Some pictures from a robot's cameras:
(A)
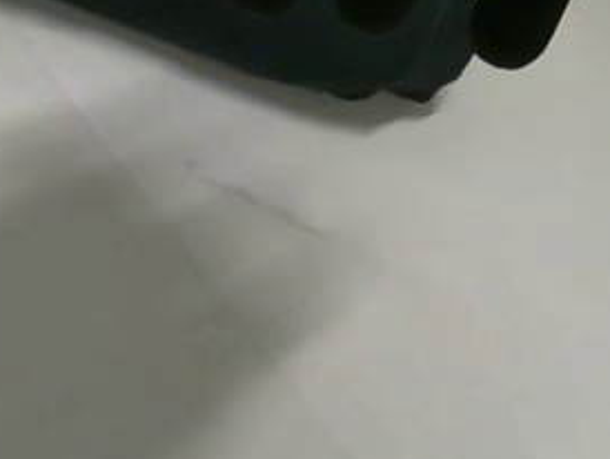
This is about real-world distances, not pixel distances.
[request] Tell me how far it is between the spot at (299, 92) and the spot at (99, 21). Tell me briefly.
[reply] About 7.7 centimeters apart.
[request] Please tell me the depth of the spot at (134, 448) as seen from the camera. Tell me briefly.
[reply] Roughly 18.8 centimeters from the viewpoint.
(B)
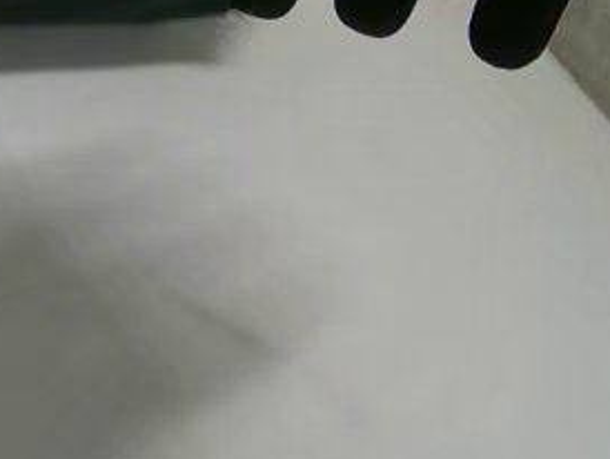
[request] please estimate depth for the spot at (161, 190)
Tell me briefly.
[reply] Depth: 28.4 centimeters.
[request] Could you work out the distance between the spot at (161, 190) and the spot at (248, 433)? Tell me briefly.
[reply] Roughly 8.4 centimeters.
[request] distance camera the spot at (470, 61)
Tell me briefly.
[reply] About 56.6 centimeters from the camera.
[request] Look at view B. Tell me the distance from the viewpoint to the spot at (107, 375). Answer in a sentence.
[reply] The depth is 22.6 centimeters.
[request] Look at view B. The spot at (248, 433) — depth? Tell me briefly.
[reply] 24.9 centimeters from the camera.
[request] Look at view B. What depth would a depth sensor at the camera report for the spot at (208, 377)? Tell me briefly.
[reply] About 25.0 centimeters from the camera.
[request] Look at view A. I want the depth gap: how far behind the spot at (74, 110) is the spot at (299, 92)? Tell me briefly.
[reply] Close to 7.2 centimeters.
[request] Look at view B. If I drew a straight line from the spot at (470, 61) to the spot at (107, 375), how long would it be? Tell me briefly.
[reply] Around 39.9 centimeters, point to point.
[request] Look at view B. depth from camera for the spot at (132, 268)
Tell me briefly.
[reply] Roughly 25.4 centimeters from the viewpoint.
